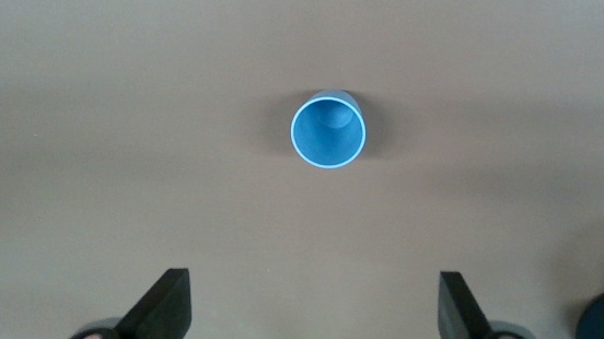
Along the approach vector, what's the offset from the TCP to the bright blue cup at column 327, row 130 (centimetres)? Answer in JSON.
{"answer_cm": 38.4}
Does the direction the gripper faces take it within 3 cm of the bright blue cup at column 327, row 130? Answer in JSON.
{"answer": true}
